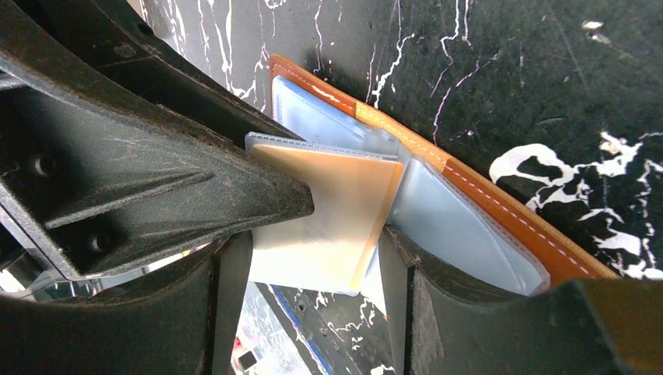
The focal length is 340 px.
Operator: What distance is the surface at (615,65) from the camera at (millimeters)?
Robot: Its depth is about 70 mm.
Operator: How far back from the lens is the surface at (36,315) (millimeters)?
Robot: That's 43 mm.
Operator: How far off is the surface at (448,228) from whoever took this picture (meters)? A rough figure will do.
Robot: Maybe 0.11 m.
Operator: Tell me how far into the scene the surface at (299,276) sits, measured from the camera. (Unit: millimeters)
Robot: The depth is 159 mm.
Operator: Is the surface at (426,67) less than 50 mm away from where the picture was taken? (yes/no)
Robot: no
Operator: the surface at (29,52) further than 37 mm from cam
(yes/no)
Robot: yes
